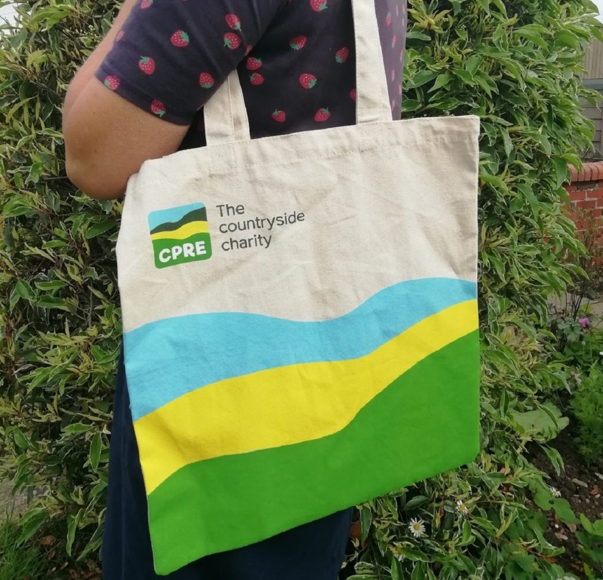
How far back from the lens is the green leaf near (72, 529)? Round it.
113 cm
